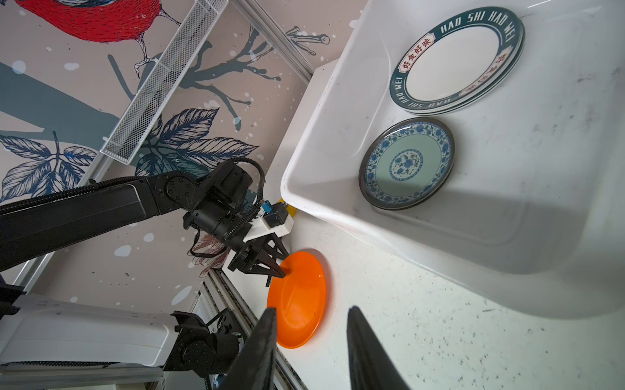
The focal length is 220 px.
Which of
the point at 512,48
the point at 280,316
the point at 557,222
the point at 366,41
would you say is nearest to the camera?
the point at 557,222

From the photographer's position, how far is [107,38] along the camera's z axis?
0.506 metres

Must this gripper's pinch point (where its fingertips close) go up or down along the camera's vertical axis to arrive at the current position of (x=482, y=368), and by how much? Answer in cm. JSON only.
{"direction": "down", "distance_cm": 11.2}

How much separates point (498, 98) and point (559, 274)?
0.286 metres

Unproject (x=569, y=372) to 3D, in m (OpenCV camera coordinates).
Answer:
(0.213, 0.140, 0.181)

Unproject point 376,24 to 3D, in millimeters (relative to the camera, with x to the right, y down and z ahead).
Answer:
(113, -273, 382)

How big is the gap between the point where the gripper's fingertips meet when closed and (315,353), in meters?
0.312

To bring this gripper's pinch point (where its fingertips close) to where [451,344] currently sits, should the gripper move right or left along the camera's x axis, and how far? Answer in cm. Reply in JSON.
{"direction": "right", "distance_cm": 15.3}

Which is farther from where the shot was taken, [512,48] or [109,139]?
[109,139]

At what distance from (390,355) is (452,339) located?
0.252ft

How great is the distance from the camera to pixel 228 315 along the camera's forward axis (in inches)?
20.38

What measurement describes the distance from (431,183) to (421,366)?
21.0 centimetres

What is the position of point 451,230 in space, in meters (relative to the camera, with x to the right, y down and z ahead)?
(0.179, 0.046, 0.280)

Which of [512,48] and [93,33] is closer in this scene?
[512,48]

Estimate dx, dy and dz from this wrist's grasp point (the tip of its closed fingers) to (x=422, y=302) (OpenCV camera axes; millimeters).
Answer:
(139, 78, 178)

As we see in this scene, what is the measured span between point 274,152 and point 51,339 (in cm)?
64.4

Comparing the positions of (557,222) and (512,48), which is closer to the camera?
(557,222)

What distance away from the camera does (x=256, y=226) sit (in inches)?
14.98

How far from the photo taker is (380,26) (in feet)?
1.274

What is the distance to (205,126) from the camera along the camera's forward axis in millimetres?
653

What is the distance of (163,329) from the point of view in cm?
33.9

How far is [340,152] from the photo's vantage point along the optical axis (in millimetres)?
382

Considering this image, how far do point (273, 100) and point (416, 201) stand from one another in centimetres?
63.2

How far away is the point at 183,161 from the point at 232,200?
13.14 inches

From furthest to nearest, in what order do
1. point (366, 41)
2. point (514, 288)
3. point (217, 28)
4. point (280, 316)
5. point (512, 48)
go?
point (217, 28), point (280, 316), point (366, 41), point (512, 48), point (514, 288)

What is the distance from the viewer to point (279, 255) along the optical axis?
0.448m

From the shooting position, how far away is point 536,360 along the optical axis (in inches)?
7.65
